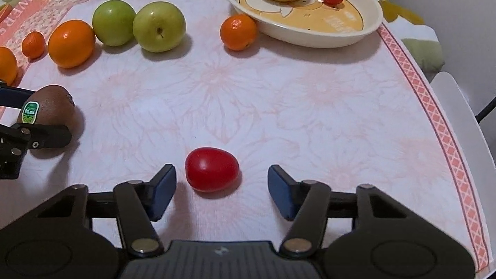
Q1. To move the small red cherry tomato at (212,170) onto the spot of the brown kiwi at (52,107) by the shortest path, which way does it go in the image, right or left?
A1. left

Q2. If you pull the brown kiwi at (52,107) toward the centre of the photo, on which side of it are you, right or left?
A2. right

